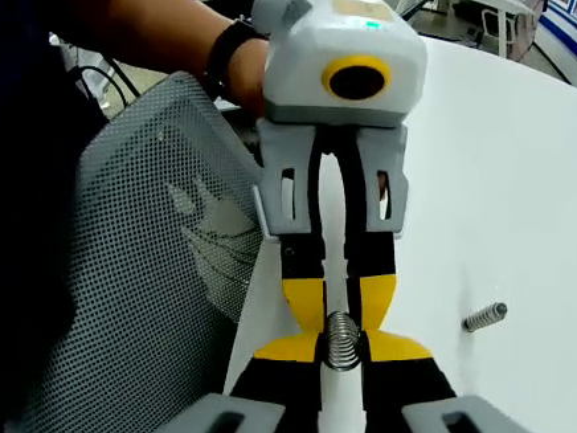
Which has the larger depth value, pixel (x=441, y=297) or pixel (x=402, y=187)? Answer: Pixel (x=441, y=297).
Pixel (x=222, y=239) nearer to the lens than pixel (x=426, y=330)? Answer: No.
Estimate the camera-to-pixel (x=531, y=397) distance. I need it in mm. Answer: Approximately 144 mm.
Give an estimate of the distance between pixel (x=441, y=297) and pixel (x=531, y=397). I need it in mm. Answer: Approximately 150 mm.
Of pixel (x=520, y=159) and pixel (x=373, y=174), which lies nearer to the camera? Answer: Pixel (x=373, y=174).
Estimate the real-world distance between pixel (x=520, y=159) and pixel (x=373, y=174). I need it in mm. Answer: Approximately 318 mm.
